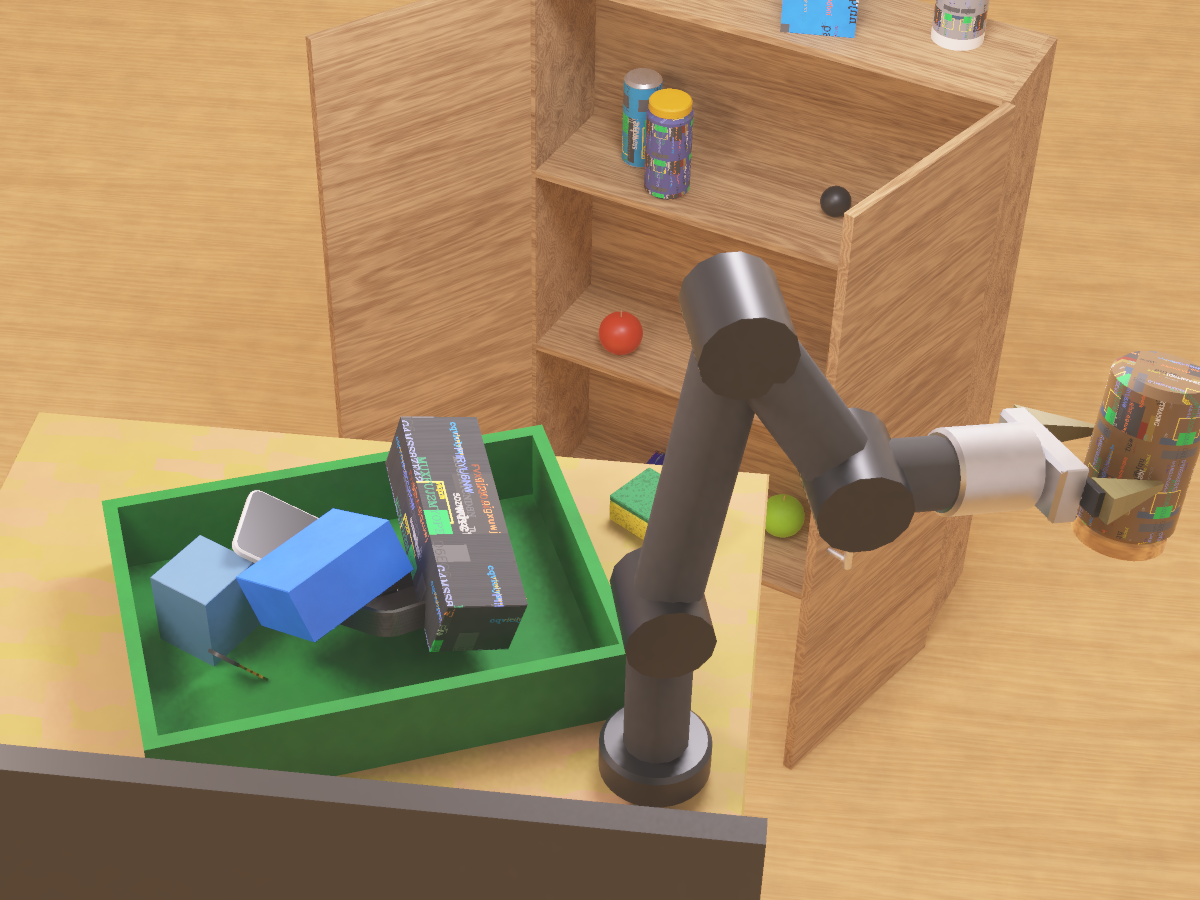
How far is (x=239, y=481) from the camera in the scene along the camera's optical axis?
73.39 inches

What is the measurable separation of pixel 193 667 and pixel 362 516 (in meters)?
0.20

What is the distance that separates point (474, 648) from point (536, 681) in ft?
0.25

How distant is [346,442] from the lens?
202.3 cm

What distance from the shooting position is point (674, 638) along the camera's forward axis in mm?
1568

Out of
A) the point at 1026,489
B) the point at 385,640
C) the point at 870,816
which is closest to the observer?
the point at 1026,489

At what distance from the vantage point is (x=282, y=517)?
5.964ft

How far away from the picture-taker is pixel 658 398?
10.892 feet

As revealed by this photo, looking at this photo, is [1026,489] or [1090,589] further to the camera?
[1090,589]

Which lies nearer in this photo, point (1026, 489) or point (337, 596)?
point (1026, 489)

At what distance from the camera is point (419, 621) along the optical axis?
5.741ft

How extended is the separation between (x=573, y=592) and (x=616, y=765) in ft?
0.75

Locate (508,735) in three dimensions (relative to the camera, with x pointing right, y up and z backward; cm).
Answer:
(-7.6, -23.6, -173.3)

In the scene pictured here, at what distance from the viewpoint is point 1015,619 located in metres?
3.15

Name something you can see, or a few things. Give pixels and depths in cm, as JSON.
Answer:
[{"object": "jar", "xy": [1144, 448], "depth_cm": 152.7}, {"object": "block", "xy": [203, 600], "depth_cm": 174.6}]

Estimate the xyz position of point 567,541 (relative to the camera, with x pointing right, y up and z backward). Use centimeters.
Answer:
(-2.9, -8.1, -185.0)

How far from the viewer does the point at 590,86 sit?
3007 millimetres

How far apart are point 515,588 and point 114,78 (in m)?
2.86
